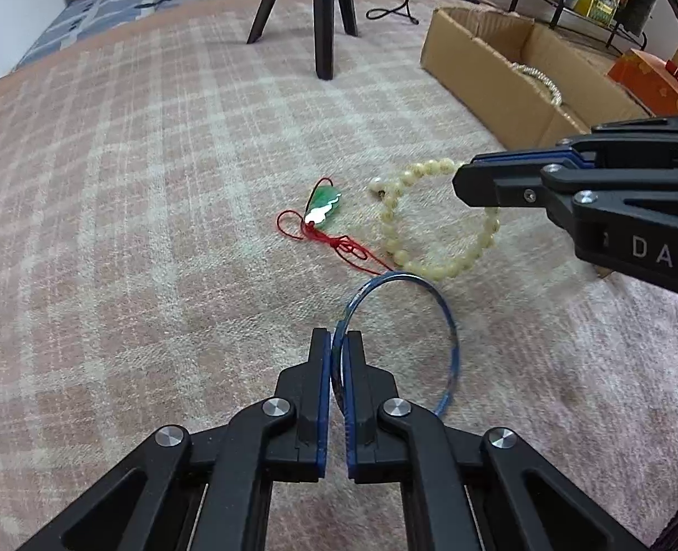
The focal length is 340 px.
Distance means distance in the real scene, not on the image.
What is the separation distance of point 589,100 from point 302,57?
1.004ft

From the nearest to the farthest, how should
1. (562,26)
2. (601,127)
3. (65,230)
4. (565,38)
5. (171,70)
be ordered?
(601,127) < (65,230) < (171,70) < (565,38) < (562,26)

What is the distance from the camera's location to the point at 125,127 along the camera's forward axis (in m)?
0.209

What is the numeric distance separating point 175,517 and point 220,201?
16.5 centimetres

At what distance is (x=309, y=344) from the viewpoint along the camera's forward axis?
0.153 m

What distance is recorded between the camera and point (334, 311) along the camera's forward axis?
6.34 inches

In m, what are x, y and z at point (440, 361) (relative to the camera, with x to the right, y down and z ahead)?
(0.048, 0.041, 0.154)

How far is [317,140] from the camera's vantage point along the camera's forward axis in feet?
0.699

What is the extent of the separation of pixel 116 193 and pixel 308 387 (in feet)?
0.588

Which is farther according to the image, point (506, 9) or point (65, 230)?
point (506, 9)

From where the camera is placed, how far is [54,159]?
0.189 m

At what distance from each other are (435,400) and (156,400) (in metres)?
0.127

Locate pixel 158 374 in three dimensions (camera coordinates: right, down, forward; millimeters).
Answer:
(-82, 47, 137)

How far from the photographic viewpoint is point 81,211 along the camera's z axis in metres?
0.171

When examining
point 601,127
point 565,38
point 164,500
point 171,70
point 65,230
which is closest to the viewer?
point 164,500

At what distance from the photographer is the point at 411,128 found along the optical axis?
229 millimetres

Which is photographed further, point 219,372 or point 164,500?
point 219,372

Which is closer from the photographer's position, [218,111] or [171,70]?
[218,111]

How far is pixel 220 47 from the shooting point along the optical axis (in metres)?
0.277

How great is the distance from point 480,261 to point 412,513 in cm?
15.1

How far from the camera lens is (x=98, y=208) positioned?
17.3cm

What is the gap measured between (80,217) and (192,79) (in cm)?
15.9

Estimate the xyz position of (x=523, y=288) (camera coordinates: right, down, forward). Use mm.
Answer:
(105, 9, 176)
